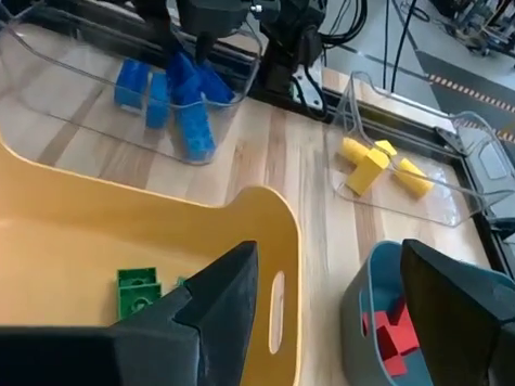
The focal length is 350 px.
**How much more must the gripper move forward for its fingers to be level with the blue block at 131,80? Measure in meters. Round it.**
0.38 meters

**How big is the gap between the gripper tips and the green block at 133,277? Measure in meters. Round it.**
0.26 meters

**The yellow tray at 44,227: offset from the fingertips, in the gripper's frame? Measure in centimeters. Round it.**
Left by 23 centimeters, down by 8 centimeters, forward by 19 centimeters

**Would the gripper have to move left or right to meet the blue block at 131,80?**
Left

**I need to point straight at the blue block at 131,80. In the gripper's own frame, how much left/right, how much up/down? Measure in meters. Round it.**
Left by 0.22 meters, up by 0.04 meters

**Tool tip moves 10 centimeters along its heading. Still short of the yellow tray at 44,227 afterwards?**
Yep

